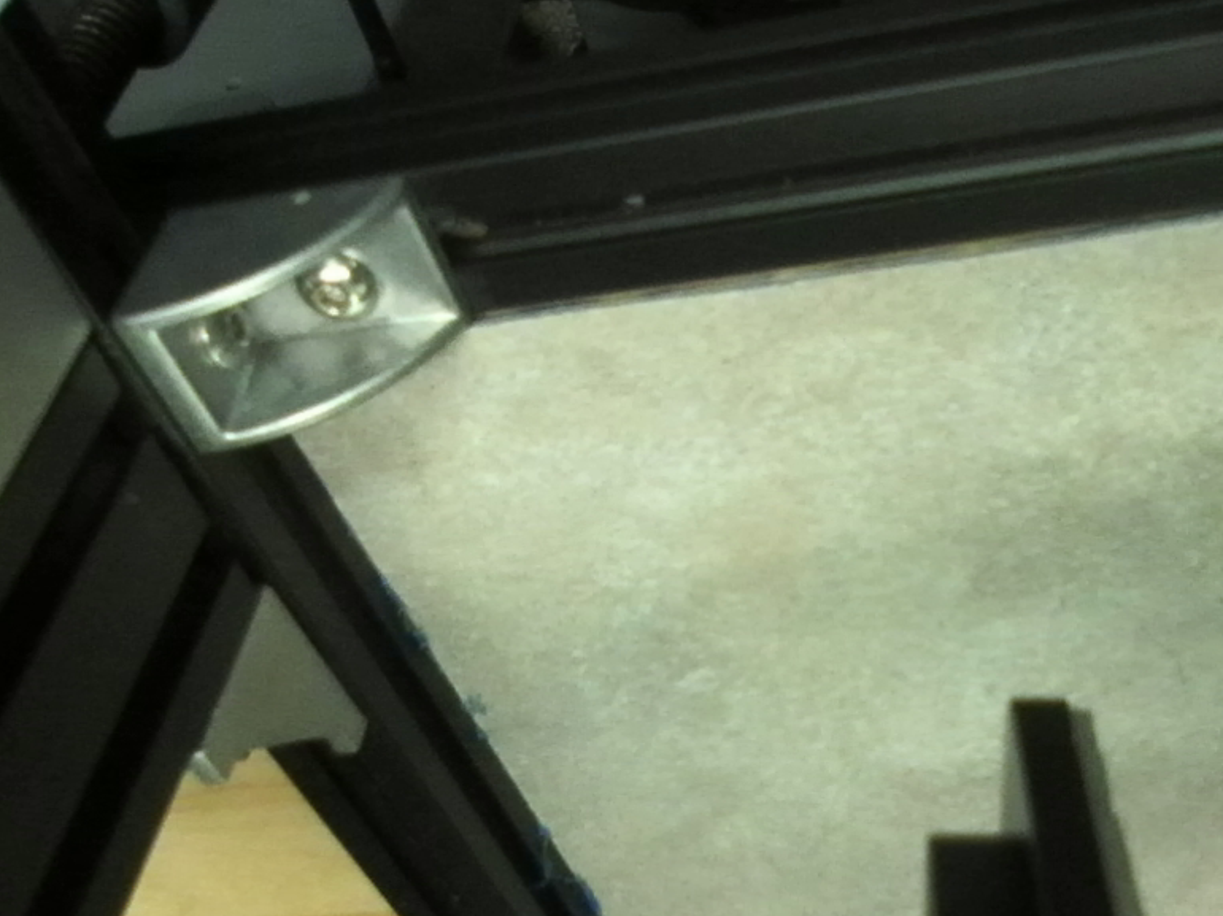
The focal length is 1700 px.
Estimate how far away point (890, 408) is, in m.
0.208
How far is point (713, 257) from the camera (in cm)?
19.2
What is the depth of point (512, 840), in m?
0.275
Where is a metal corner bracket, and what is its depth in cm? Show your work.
Position in the image: (291, 323)
Opposite edges: (142, 363), (430, 238)
Span in pixels = √((430 - 142)² + (363 - 238)²) = 314 px
Physical span ≈ 3.4 cm
Distance = focal length · physical span / span in pixels = 1700 · 3.4 / 314 = 18.4 cm
